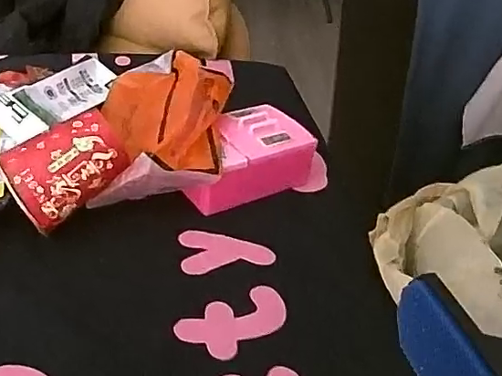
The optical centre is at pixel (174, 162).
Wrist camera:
<question>so where's the orange plastic wrapper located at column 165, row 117 relative to the camera? x, y, z please, in cm, axes x right, y down, z forward.</question>
<answer>(-0.5, -1.4, 44.5)</answer>
<question>Using the camera axes x right, y down, z forward, what are the x, y, z coordinates of the red paper cup in cm?</question>
<answer>(-7.8, 2.5, 38.4)</answer>
